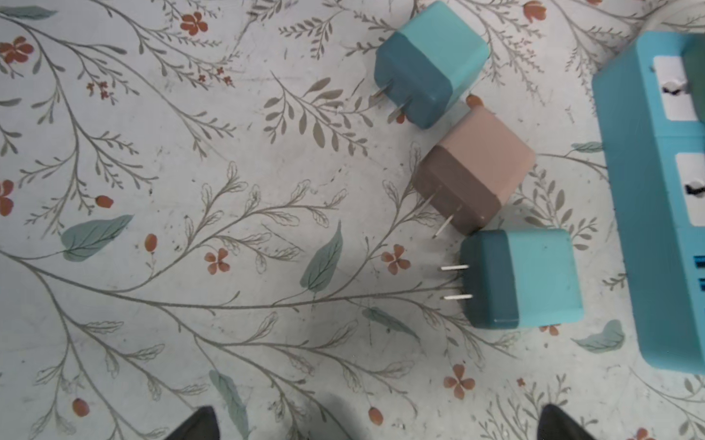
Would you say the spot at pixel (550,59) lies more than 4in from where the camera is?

Yes.

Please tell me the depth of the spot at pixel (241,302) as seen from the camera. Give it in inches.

6.3

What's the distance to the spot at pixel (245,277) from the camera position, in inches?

6.4

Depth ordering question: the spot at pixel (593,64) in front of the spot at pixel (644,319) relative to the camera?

No.

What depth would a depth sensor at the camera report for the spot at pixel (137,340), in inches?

6.1

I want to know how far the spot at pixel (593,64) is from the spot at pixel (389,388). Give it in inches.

8.4

